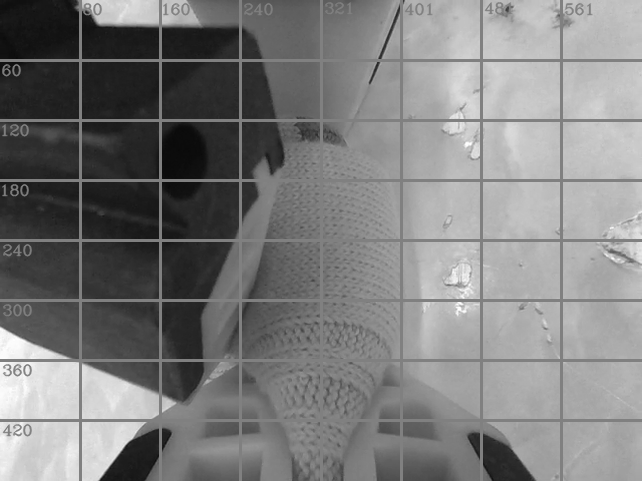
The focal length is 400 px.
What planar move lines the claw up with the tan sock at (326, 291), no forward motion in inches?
Shift it 0.1 in right and 1.3 in up.
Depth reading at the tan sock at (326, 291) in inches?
Looks like 2.9 in.
